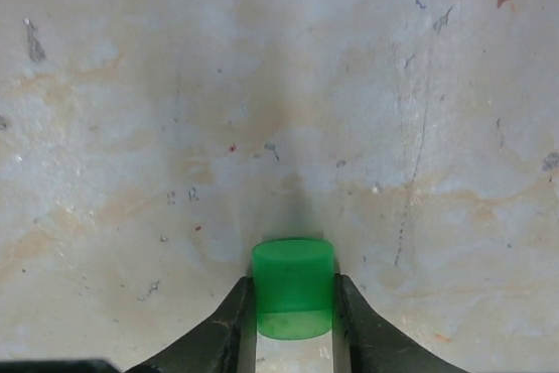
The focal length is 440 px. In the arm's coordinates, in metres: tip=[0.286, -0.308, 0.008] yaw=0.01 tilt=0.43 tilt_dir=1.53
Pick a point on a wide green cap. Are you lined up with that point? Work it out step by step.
Wide green cap: pixel (292, 260)
Going straight down, the gripper lands at: (295, 286)
Gap right in the picture: about -0.001 m
Gap up in the picture: about 0.016 m
Picture right, in the arm's axes = (cos(yaw), sin(yaw)) = (cos(0.01), sin(0.01)) = (1.000, 0.010)
Picture up, in the arm's axes = (-sin(yaw), cos(yaw)) = (-0.010, 1.000)
Move = gap right * picture right + gap up * picture up = -0.001 * (1.000, 0.010) + 0.016 * (-0.010, 1.000) = (-0.001, 0.016) m
Target = tip + move = (0.286, -0.308) + (-0.001, 0.016) = (0.285, -0.292) m
Length of the move = sqrt((-0.001)^2 + 0.016^2) = 0.016 m
Lined up (within 0.02 m)? 0.016 < 0.02, so yes
